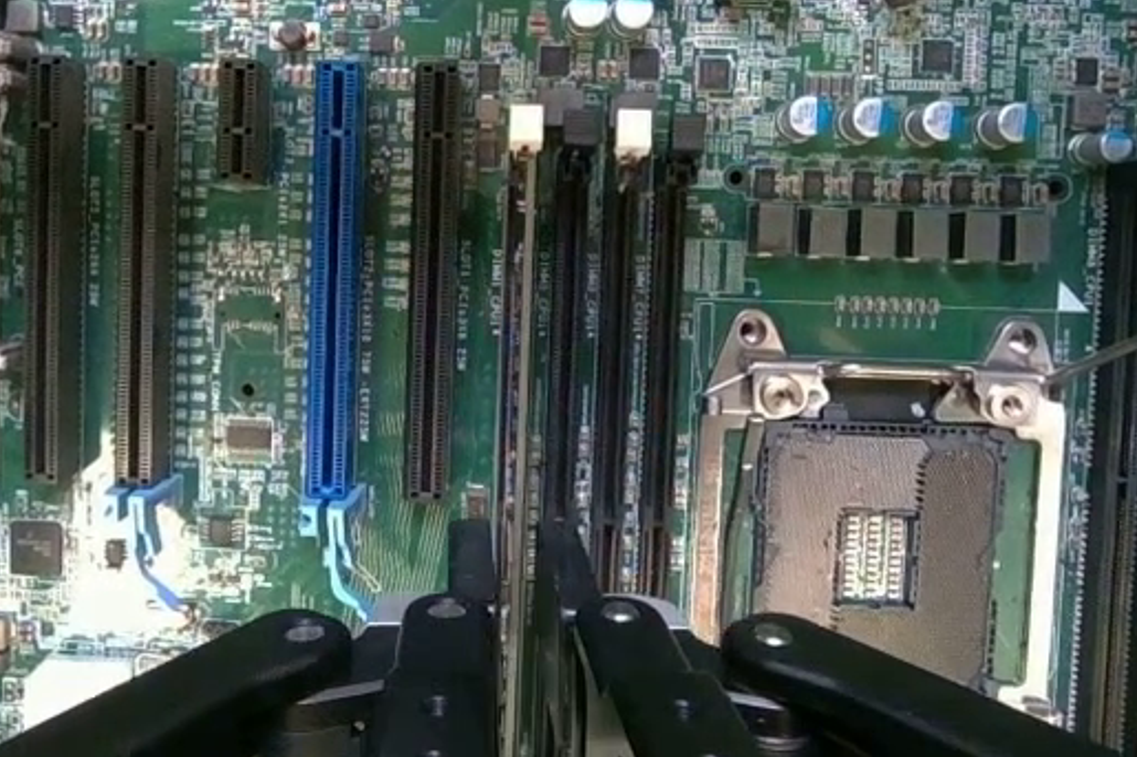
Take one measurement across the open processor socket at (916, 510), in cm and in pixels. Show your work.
Actual size ≈ 7.8 cm
Endpoints: (694, 500), (1063, 518)
Size in the image = √((1063 − 694)² + (518 − 500)²) = 369 px
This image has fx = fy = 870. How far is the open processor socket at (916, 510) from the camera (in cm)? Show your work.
Distance from the camera = focal length × actual size / size in the image = 870 × 7.8 / 369 = 18.4 cm
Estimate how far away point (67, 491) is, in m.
0.192
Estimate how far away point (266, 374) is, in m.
0.189
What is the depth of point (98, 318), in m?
0.189
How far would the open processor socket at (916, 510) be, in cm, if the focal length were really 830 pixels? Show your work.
Distance from the camera = focal length × actual size / size in the image = 830 × 7.8 / 369 = 17.5 cm
